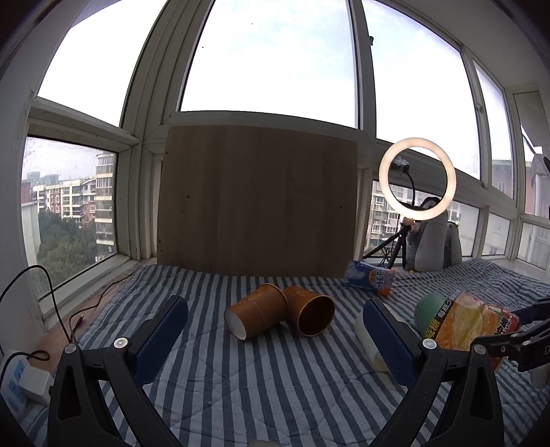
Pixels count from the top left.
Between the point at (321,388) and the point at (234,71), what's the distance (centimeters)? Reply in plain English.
A straight line from the point at (321,388) to the point at (234,71) would be 80.5 centimeters long.
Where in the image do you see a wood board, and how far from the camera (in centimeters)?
(258,199), 54.0 centimeters
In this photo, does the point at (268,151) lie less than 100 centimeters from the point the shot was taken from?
yes
